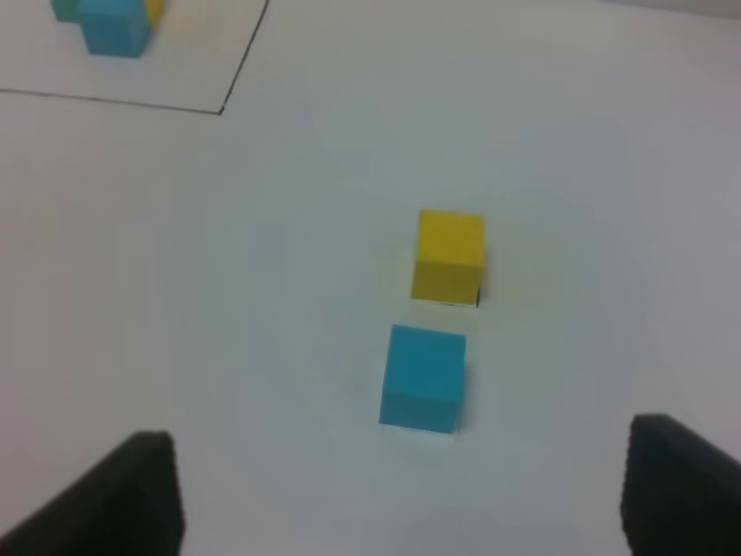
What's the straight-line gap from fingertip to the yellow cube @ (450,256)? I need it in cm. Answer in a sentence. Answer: The straight-line distance between the gripper tips and the yellow cube @ (450,256) is 29.9 cm.
